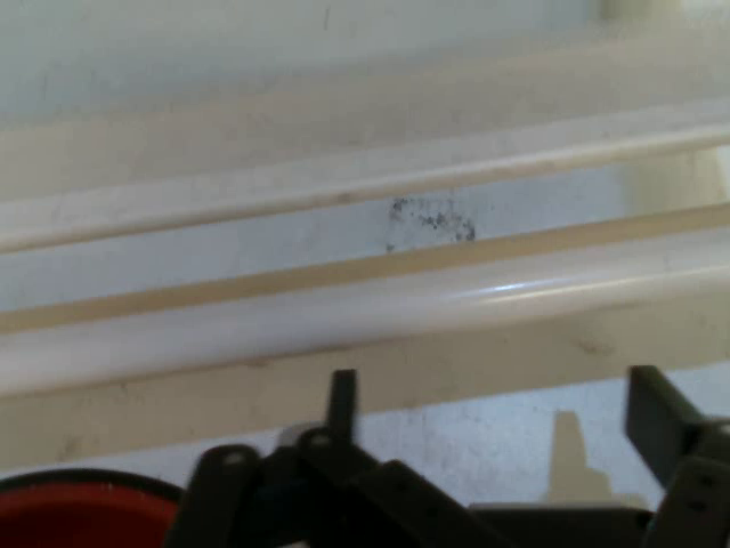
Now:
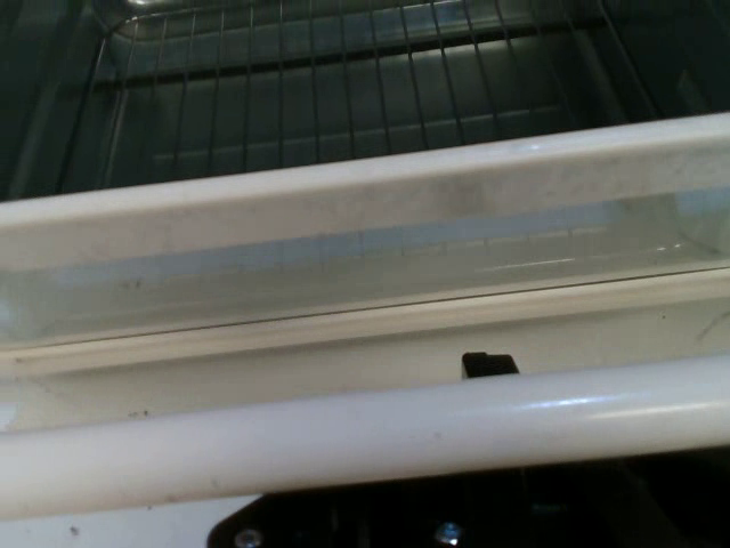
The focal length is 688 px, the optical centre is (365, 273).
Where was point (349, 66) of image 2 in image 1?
out of view
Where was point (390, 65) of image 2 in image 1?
out of view
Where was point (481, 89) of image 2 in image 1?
out of view
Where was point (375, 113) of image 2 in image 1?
out of view
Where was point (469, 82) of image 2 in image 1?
out of view
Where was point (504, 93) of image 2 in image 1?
out of view
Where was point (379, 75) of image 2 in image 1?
out of view
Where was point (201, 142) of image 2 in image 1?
out of view
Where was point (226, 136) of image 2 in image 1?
out of view
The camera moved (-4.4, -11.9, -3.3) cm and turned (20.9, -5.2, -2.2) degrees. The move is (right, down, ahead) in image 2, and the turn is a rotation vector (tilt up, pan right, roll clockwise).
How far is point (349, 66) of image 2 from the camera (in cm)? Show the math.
Match in image 1: out of view, so can't triangulate
Depth by eye ≈ 55.7 cm
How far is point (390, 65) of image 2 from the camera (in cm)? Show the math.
Match in image 1: out of view, so can't triangulate
Depth by eye ≈ 55.2 cm
